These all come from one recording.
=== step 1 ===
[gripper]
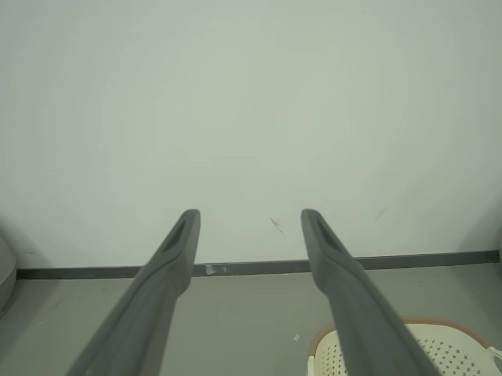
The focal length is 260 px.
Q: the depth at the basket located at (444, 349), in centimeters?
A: 43 cm
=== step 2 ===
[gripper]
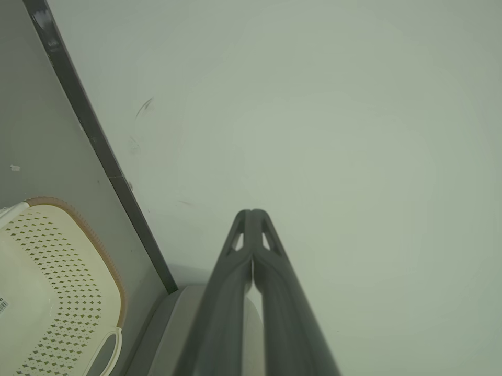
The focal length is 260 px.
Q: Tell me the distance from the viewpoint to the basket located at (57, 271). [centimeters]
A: 47 cm
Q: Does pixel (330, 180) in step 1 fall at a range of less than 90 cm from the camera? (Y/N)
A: Y
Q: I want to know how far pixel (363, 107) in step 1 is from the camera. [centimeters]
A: 49 cm
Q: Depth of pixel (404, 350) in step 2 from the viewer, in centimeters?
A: 88 cm
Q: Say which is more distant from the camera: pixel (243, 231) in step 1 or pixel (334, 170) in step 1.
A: pixel (243, 231) in step 1
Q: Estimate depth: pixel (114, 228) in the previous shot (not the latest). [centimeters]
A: 70 cm
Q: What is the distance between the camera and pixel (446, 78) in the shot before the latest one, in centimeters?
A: 45 cm
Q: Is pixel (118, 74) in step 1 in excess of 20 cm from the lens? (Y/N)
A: Y
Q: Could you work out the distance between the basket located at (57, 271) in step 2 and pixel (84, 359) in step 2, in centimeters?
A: 16 cm
